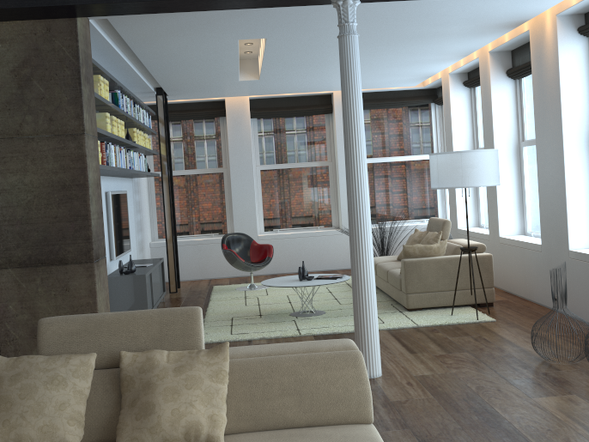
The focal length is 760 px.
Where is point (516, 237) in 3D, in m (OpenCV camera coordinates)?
(2.72, 0.20, 9.38)

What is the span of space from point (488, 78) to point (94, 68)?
5143 millimetres

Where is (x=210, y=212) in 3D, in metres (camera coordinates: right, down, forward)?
(-1.44, -0.15, 13.06)

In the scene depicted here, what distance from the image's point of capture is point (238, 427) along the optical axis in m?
3.50

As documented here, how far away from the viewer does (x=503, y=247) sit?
9.50 m

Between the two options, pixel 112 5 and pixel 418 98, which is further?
pixel 418 98

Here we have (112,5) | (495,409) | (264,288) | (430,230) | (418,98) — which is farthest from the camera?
(418,98)

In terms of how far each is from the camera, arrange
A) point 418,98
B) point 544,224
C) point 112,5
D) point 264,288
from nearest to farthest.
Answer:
1. point 112,5
2. point 544,224
3. point 264,288
4. point 418,98

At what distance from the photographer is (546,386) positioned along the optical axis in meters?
5.30

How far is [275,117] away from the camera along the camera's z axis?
13.0 metres

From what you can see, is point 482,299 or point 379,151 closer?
point 482,299

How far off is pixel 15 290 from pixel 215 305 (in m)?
4.01

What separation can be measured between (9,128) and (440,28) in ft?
14.3

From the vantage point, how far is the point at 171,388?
338 centimetres

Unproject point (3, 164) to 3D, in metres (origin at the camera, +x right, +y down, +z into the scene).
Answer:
(-2.25, -0.44, 5.85)

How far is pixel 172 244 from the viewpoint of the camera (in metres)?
11.3

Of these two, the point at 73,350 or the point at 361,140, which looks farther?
the point at 361,140

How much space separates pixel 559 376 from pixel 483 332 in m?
1.66

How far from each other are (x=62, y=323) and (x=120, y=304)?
4984 mm

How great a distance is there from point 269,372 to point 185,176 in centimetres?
967

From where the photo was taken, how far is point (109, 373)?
3589mm

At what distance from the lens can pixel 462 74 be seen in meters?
11.4

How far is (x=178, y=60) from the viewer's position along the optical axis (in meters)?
8.62
